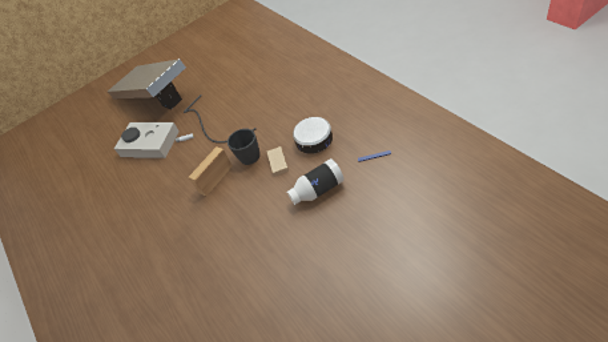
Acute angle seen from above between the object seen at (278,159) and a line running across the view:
76°
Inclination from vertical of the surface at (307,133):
90°
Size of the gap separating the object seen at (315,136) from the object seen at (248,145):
8 centimeters
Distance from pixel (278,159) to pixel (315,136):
9 centimeters
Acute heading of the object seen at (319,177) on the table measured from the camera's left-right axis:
30°
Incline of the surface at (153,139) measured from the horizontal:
4°
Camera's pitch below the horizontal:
47°
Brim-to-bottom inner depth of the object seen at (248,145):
5 centimeters
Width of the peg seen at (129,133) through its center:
4 centimeters
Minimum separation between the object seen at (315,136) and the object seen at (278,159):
3 centimeters
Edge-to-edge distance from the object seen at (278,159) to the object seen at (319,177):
6 centimeters
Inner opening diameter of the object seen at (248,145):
6 centimeters
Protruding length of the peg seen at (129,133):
1 centimeter
